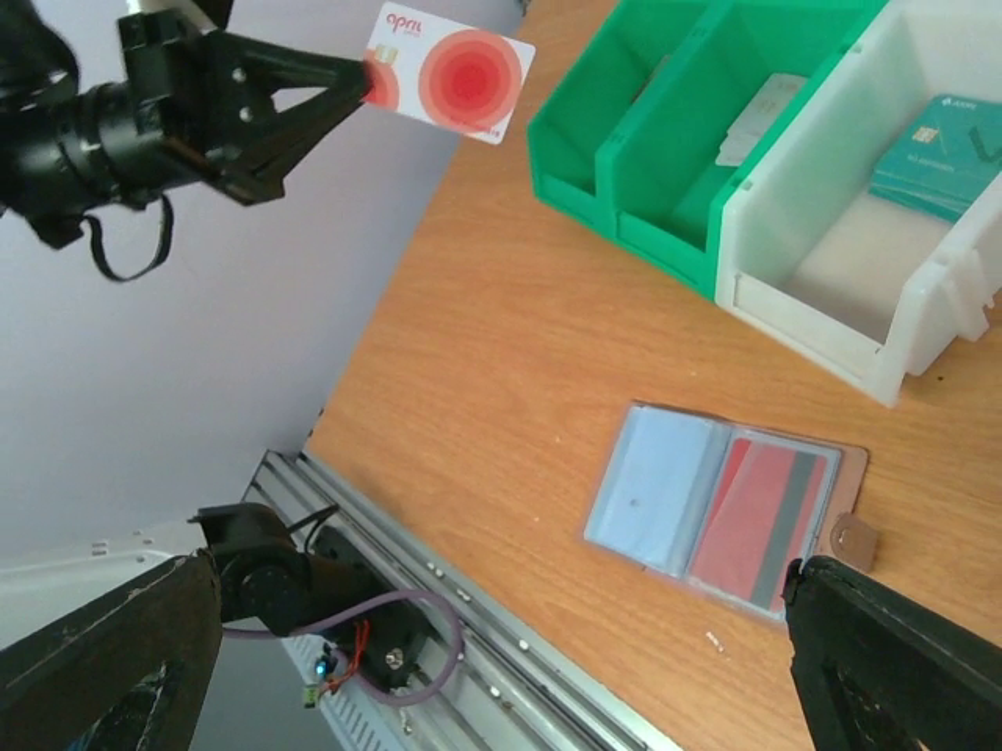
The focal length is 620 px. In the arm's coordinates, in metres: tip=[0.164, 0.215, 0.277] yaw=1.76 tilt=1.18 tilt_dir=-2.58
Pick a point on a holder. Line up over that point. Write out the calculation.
Holder: pixel (666, 487)
Going straight down, the gripper lands at: (915, 710)
Gap right in the picture ≈ -0.093 m
Gap up in the picture ≈ 0.126 m
Picture right, in the arm's axes = (cos(yaw), sin(yaw)) = (cos(1.76), sin(1.76)) = (-0.188, 0.982)
Picture up, in the arm's axes = (-sin(yaw), cos(yaw)) = (-0.982, -0.188)
Move = gap right × picture right + gap up × picture up = -0.093 × (-0.188, 0.982) + 0.126 × (-0.982, -0.188) = (-0.106, -0.115) m
Goal = tip + move = (0.164, 0.215) + (-0.106, -0.115) = (0.058, 0.100) m
Distance to move = √((-0.106)² + (-0.115)²) = 0.156 m
Lined up before the move (within 0.02 m)? 0.156 ≥ 0.02, so no
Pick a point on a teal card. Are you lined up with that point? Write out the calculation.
Teal card: pixel (947, 157)
Going straight down, the gripper lands at: (915, 710)
Gap right in the picture ≈ 0.107 m
Gap up in the picture ≈ 0.255 m
Picture right, in the arm's axes = (cos(yaw), sin(yaw)) = (cos(1.76), sin(1.76)) = (-0.188, 0.982)
Picture up, in the arm's axes = (-sin(yaw), cos(yaw)) = (-0.982, -0.188)
Move = gap right × picture right + gap up × picture up = 0.107 × (-0.188, 0.982) + 0.255 × (-0.982, -0.188) = (-0.271, 0.057) m
Goal = tip + move = (0.164, 0.215) + (-0.271, 0.057) = (-0.107, 0.272) m
Distance to move = √((-0.271)² + 0.057²) = 0.277 m
Lined up (within 0.02 m)? 0.277 ≥ 0.02, so no
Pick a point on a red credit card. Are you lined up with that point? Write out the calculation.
Red credit card: pixel (760, 518)
Going straight down, the gripper lands at: (915, 710)
Gap right in the picture ≈ -0.043 m
Gap up in the picture ≈ 0.094 m
Picture right, in the arm's axes = (cos(yaw), sin(yaw)) = (cos(1.76), sin(1.76)) = (-0.188, 0.982)
Picture up, in the arm's axes = (-sin(yaw), cos(yaw)) = (-0.982, -0.188)
Move = gap right × picture right + gap up × picture up = -0.043 × (-0.188, 0.982) + 0.094 × (-0.982, -0.188) = (-0.084, -0.060) m
Goal = tip + move = (0.164, 0.215) + (-0.084, -0.060) = (0.080, 0.155) m
Distance to move = √((-0.084)² + (-0.060)²) = 0.103 m
Lined up (within 0.02 m)? 0.103 ≥ 0.02, so no
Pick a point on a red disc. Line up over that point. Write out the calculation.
Red disc: pixel (456, 71)
Going straight down, the gripper lands at: (915, 710)
Gap right in the picture ≈ -0.067 m
Gap up in the picture ≈ 0.273 m
Picture right, in the arm's axes = (cos(yaw), sin(yaw)) = (cos(1.76), sin(1.76)) = (-0.188, 0.982)
Picture up, in the arm's axes = (-sin(yaw), cos(yaw)) = (-0.982, -0.188)
Move = gap right × picture right + gap up × picture up = -0.067 × (-0.188, 0.982) + 0.273 × (-0.982, -0.188) = (-0.255, -0.117) m
Goal = tip + move = (0.164, 0.215) + (-0.255, -0.117) = (-0.091, 0.098) m
Distance to move = √((-0.255)² + (-0.117)²) = 0.281 m
Lined up before the move (within 0.02 m)? 0.281 ≥ 0.02, so no
